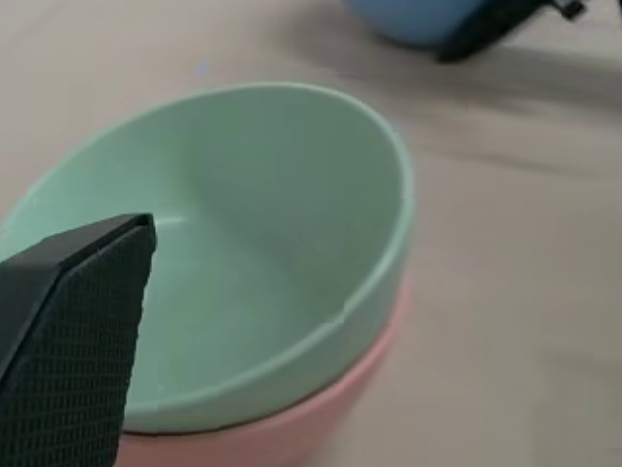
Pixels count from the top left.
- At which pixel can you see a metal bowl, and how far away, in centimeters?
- not in frame
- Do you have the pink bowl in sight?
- yes
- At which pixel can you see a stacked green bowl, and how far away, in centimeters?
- (218,244), 28.8 cm
